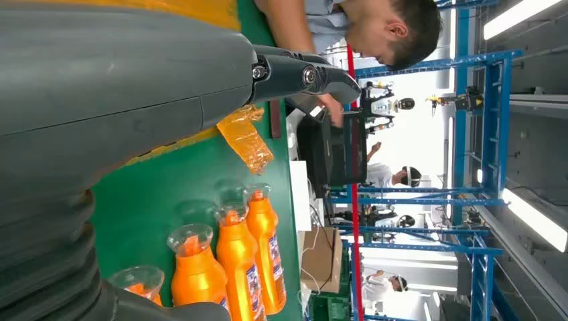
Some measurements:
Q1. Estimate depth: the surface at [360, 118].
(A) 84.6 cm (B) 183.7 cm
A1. (B)

